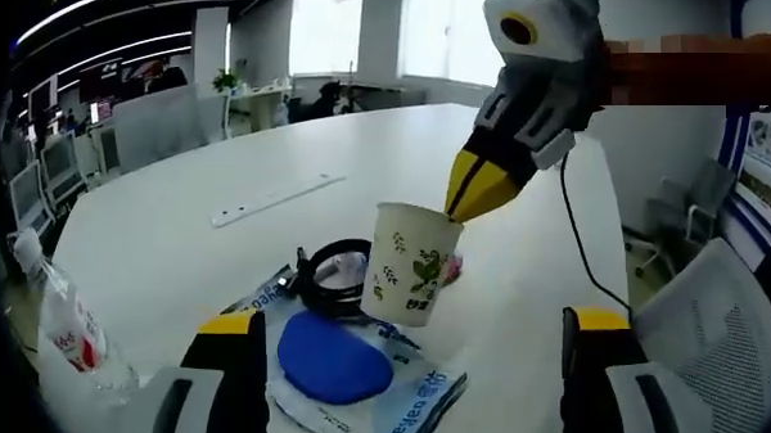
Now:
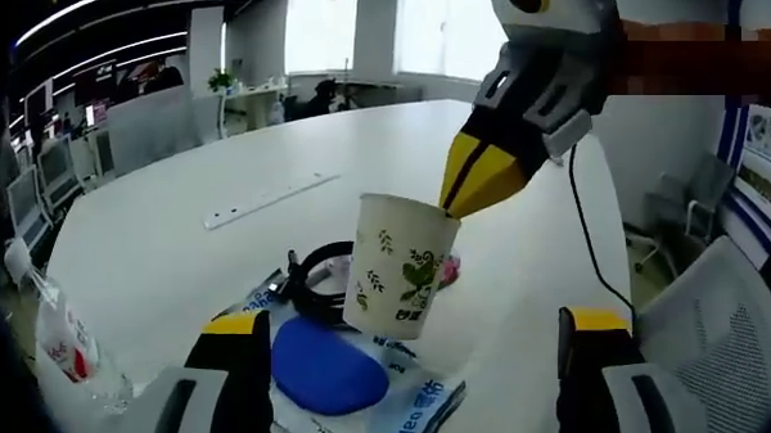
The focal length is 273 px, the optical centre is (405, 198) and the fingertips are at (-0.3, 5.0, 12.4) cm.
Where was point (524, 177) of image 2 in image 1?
[516, 188]
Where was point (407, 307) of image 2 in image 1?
[416, 298]
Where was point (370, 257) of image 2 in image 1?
[386, 255]
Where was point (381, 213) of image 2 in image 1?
[395, 219]
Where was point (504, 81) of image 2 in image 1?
[501, 103]
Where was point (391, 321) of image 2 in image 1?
[402, 310]
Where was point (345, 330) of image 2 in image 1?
[351, 324]
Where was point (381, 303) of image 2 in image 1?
[394, 294]
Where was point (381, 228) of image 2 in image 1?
[394, 230]
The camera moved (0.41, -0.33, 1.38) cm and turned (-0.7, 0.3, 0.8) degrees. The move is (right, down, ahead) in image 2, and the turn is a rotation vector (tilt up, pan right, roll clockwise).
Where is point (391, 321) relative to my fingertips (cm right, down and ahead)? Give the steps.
In image 1: (402, 310)
Lens distortion: too large to triangulate
Estimated depth: about 14.7 cm
Right of the camera: about -0.8 cm
Down from the camera: about 7.2 cm
From the fingertips = (right, down, depth) - fingertips = (-0.8, 7.2, 14.7) - (-0.3, 5.0, 12.4) = (-0.5, 2.2, 2.3) cm
Between the fingers? no
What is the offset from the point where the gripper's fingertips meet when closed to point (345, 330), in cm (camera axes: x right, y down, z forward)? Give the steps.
In image 1: (351, 324)
Lens distortion: small
Without the rotation = (351, 324) rotated by (0.7, -0.3, -0.8) degrees = (352, 321)
Disparity in y = 321 - 330 = -9 px, too small to triangulate
Estimated depth: about 22.7 cm
Right of the camera: about -5.6 cm
Down from the camera: about 12.3 cm
From the fingertips = (right, down, depth) - fingertips = (-5.6, 12.3, 22.7) - (-0.3, 5.0, 12.4) = (-5.3, 7.3, 10.3) cm
Between the fingers? no
